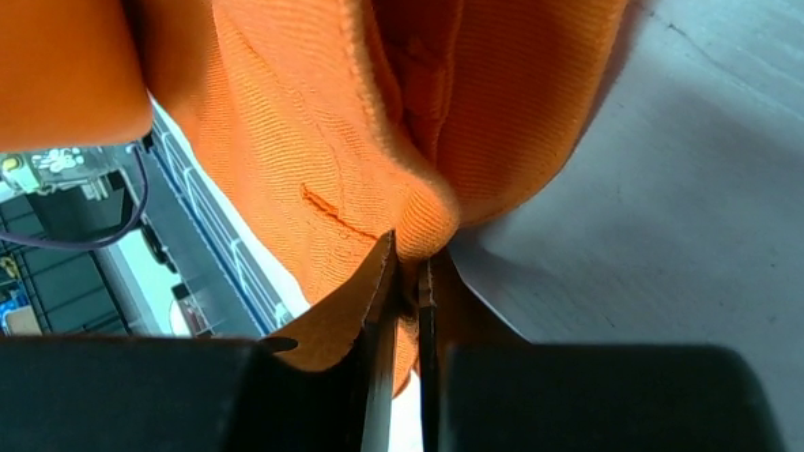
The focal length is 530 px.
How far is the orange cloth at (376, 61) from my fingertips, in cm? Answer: 7.4 centimetres
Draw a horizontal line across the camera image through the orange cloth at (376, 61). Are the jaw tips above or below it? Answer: below
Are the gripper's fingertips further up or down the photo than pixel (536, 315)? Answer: up
